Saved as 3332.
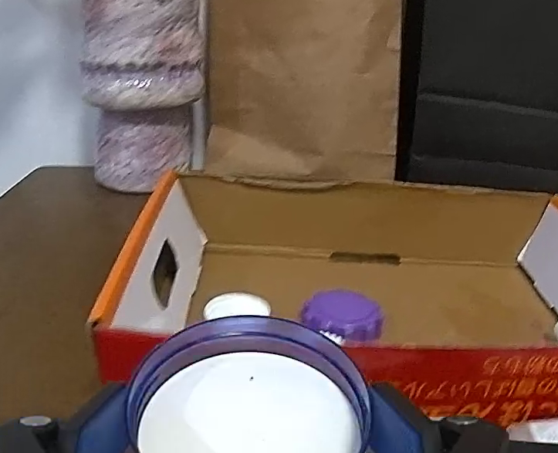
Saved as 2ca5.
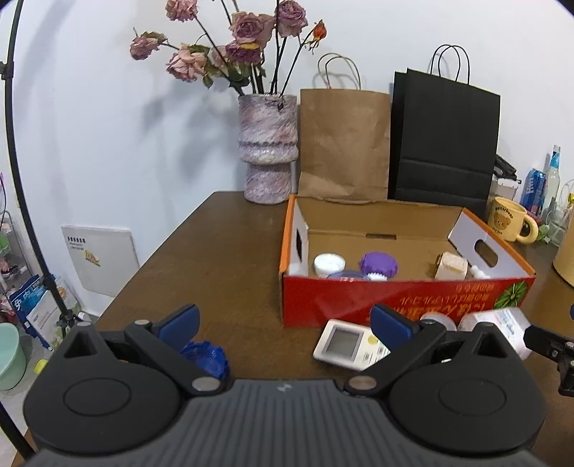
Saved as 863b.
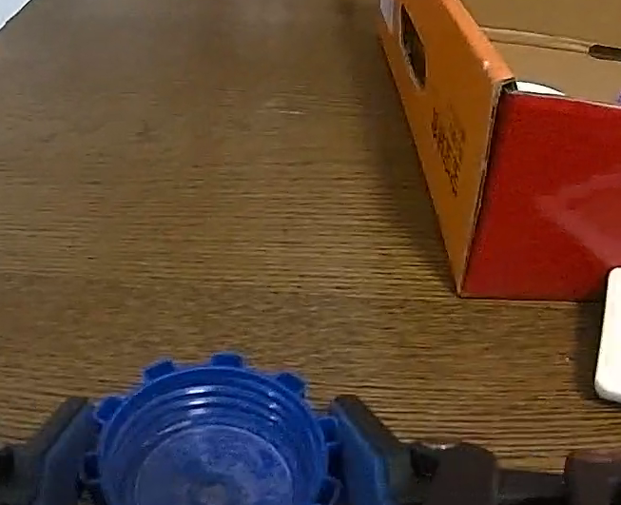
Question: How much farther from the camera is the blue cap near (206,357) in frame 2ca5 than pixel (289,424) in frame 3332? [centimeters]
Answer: 7.0 centimetres

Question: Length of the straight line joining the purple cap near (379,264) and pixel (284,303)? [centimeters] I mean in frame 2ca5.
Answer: Around 16.2 centimetres

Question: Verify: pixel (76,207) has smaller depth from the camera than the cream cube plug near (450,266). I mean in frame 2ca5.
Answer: No

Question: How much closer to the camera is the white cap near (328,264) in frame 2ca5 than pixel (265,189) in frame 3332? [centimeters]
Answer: 10.6 centimetres

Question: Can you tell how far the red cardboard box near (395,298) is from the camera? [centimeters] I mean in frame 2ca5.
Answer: Around 24.2 centimetres

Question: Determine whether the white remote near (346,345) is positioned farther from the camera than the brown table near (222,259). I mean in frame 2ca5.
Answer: No

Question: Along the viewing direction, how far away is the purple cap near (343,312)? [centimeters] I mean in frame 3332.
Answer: Around 36.6 centimetres

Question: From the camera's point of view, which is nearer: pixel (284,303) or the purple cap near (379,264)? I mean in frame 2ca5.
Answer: Pixel (284,303)

